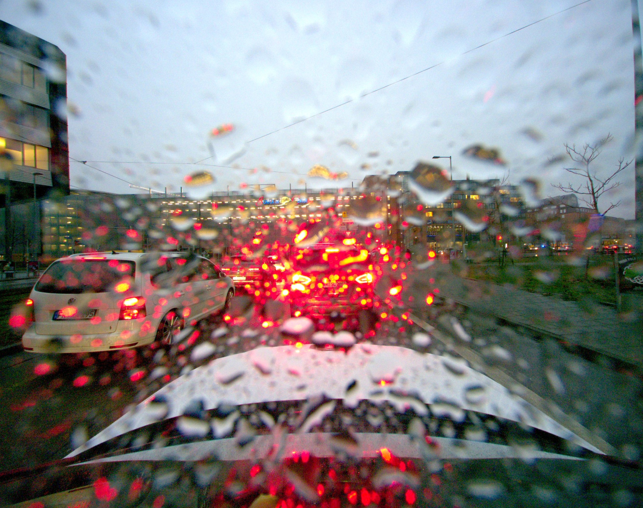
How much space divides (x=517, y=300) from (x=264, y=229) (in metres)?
23.2

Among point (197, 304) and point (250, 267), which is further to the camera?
point (250, 267)

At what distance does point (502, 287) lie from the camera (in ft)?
27.7

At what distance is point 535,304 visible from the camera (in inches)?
239

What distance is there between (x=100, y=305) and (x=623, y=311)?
9660mm

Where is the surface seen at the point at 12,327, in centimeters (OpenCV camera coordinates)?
(-634, 150, 486)

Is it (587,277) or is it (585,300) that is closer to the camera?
(585,300)

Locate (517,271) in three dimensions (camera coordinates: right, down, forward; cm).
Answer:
(1045, 103, 1313)

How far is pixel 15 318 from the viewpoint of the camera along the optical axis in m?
5.77

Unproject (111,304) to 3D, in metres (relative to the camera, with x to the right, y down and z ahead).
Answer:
(-3.02, 0.73, 3.38)

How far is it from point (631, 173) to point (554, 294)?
3.28 metres

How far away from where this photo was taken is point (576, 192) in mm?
8796

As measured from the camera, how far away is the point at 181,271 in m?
4.43

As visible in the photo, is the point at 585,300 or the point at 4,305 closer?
the point at 585,300

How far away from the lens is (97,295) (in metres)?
3.37

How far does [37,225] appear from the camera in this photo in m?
20.8

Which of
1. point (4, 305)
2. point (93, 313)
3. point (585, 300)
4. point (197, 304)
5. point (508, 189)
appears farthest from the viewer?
point (508, 189)

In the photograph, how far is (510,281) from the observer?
953cm

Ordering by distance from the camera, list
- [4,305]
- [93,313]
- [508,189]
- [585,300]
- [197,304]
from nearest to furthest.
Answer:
1. [93,313]
2. [197,304]
3. [585,300]
4. [4,305]
5. [508,189]

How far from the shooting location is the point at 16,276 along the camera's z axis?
19.0m

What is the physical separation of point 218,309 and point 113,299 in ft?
9.10

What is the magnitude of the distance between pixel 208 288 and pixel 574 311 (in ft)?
26.7

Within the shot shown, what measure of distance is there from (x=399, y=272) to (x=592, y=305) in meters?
9.93
